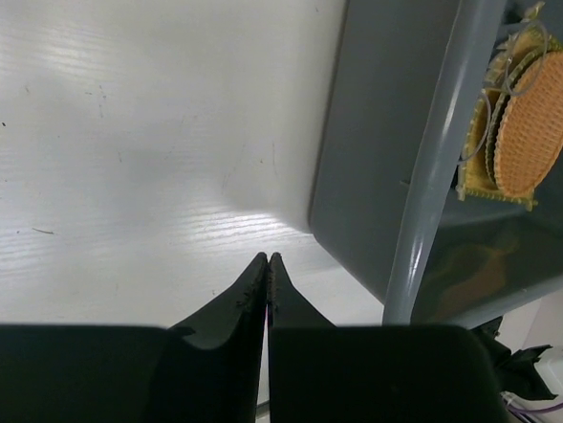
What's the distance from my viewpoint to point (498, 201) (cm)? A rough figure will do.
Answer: Relative to the camera, point (498, 201) sits at a depth of 54 cm.
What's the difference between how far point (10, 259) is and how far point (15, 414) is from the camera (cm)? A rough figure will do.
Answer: The additional distance from the camera to point (10, 259), beyond point (15, 414), is 21 cm.
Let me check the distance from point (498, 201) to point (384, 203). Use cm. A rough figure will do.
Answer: Point (384, 203) lies at a distance from point (498, 201) of about 38 cm.
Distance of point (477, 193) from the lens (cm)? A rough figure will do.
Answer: As far as I can tell, point (477, 193) is 47 cm from the camera.
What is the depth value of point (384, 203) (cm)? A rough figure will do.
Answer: The photo places point (384, 203) at a depth of 25 cm.
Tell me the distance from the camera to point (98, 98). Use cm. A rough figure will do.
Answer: The depth at point (98, 98) is 23 cm.
